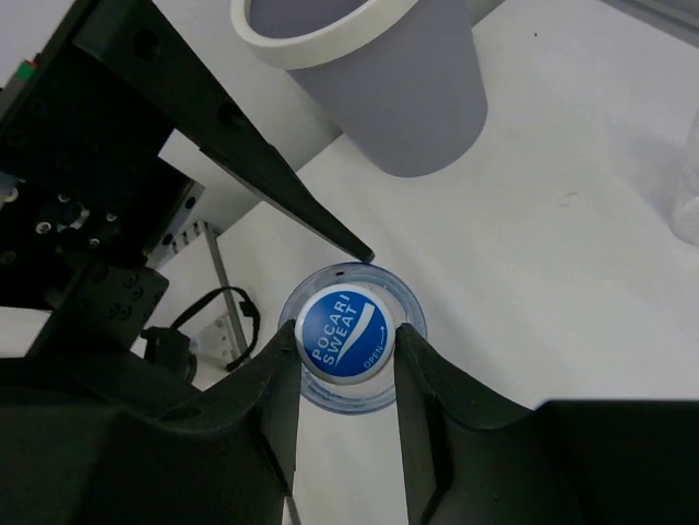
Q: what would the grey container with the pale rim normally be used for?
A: holding trash
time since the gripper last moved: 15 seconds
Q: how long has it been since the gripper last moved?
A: 15 seconds
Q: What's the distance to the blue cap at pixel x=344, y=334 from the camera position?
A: around 12.3 cm
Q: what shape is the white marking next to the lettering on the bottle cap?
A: a curved swoosh
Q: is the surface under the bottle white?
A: yes, it's white
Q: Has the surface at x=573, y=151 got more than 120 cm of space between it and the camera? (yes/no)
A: no
